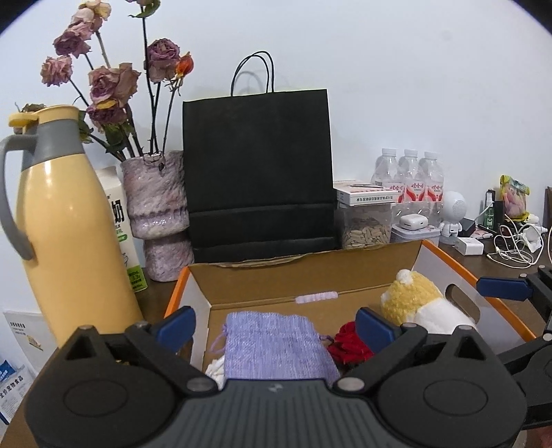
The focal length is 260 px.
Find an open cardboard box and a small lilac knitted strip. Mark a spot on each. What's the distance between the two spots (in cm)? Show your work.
Open cardboard box: at (310, 265), depth ≈ 31.8 cm
Small lilac knitted strip: at (315, 297), depth ≈ 33.5 cm
Difference in the image plane ≈ 4.5 cm
Depth difference = 33.5 - 31.8 = 1.7 cm
Total distance = √(difference in the image plane² + depth difference²) = √(4.5² + 1.7²) = 4.8 cm
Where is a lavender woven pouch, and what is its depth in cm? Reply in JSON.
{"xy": [276, 344], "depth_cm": 20.9}
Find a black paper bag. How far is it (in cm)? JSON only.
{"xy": [258, 165], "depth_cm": 40.7}
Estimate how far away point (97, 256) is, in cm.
22.9
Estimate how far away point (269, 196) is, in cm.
42.5
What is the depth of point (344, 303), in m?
0.324
